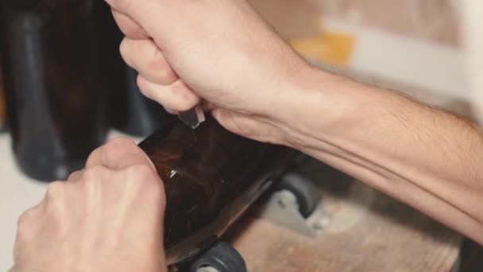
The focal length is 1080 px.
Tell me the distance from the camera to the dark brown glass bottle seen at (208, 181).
~71.3 centimetres.
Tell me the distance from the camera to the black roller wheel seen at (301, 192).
~80.0 centimetres.
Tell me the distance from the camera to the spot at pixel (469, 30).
~103.3 centimetres.
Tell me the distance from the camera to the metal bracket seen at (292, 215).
~79.4 centimetres.
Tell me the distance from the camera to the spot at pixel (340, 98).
~71.4 centimetres.
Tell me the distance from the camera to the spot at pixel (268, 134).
~75.5 centimetres.
